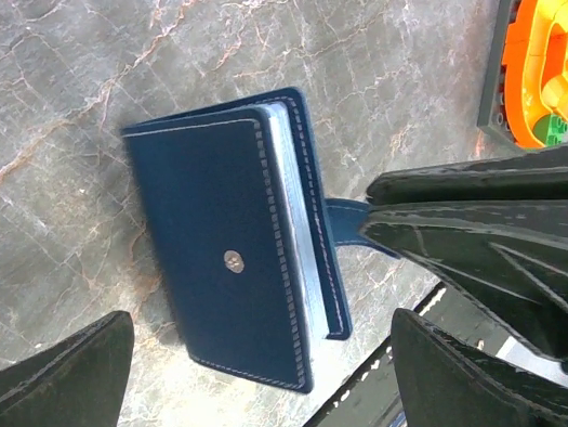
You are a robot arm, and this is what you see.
What's the sideways correction so the jaws line up with the card holder at column 234, row 238? (in centimeters)
-> left: 0.9 cm
Teleop check — nudging the hand 8 cm forward, would it still be short of the card holder at column 234, row 238?
a. No
b. Yes
-> a. No
